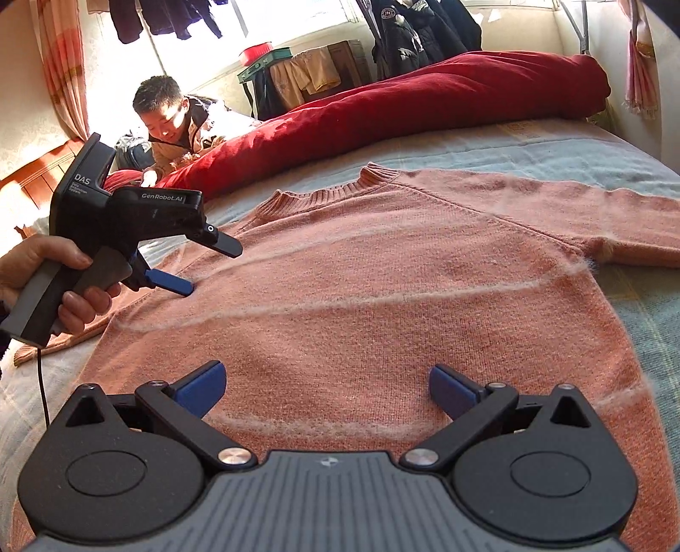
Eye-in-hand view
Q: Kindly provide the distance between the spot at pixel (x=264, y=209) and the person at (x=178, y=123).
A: 79.6 cm
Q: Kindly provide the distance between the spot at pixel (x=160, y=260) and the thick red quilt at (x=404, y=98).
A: 54.2 cm
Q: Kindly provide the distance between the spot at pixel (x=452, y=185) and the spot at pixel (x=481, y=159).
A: 12.4 cm
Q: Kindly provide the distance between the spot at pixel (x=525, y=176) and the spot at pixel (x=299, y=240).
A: 27.5 cm
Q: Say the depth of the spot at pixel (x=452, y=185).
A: 31.4 cm
